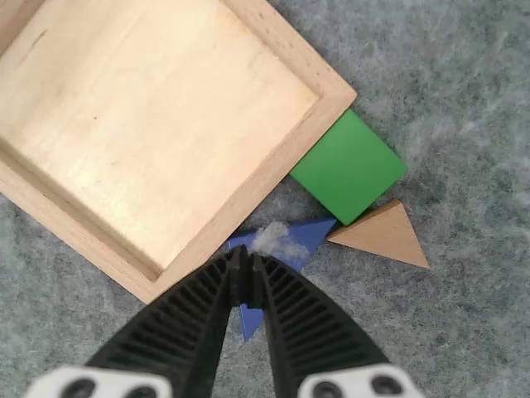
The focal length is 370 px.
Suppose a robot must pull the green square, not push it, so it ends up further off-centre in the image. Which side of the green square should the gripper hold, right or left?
right
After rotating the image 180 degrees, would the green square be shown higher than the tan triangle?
no
